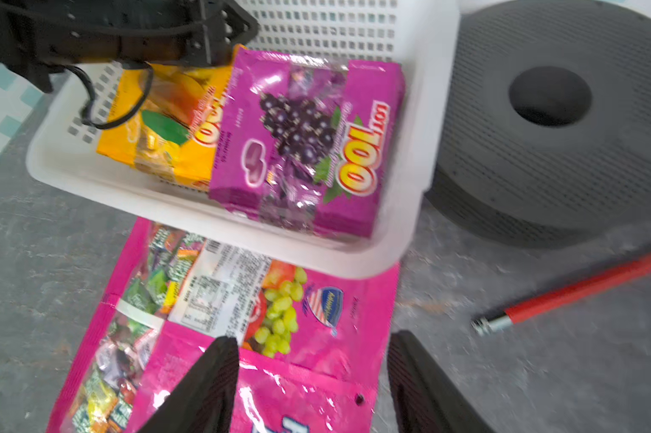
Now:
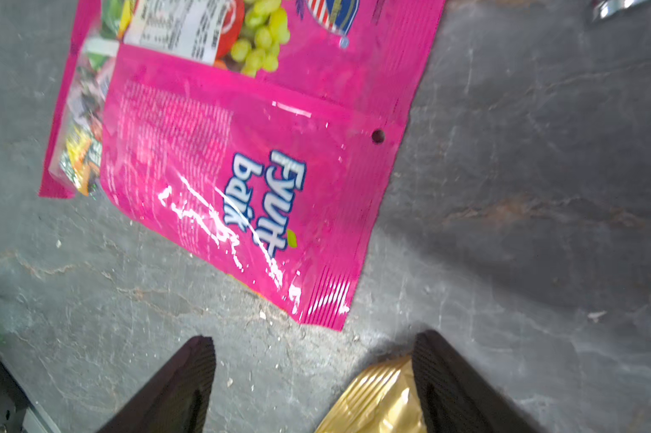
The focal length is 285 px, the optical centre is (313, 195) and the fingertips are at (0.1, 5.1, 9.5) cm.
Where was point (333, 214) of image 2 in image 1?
out of view
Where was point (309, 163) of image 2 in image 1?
[311, 426]
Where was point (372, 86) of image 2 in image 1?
[353, 362]
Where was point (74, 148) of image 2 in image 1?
[96, 406]
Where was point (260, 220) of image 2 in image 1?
out of view
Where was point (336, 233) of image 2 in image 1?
out of view
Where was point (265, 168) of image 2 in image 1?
out of view
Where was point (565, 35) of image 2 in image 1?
[462, 337]
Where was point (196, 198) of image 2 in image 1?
out of view
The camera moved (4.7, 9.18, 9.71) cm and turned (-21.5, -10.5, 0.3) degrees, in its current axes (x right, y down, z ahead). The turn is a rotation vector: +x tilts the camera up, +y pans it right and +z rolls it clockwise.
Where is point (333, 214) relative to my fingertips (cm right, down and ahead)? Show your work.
Match in image 1: out of view, so can't triangulate
Depth ~ 16.5 cm
Right of the camera = (x - centre x) * depth / focal length = (333 - 313) * 16.5 / 285 = 1.2 cm
Down from the camera = (y - centre y) * depth / focal length = (214 - 195) * 16.5 / 285 = 1.1 cm
From the fingertips = (right, down, depth) - fingertips = (1.2, 1.1, 16.5) - (0.1, 5.1, 9.5) = (1.1, -4.0, 7.0) cm
Between the fingers? no
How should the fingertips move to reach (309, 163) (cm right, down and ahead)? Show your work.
Match in image 1: (311, 426)
Lens distortion: small, but non-square pixels can throw off triangulation
Depth ~ 16.5 cm
Right of the camera ~ -0.2 cm
Down from the camera ~ -1.7 cm
From the fingertips = (right, down, depth) - fingertips = (-0.2, -1.7, 16.5) - (0.1, 5.1, 9.5) = (-0.3, -6.8, 7.0) cm
Between the fingers? no
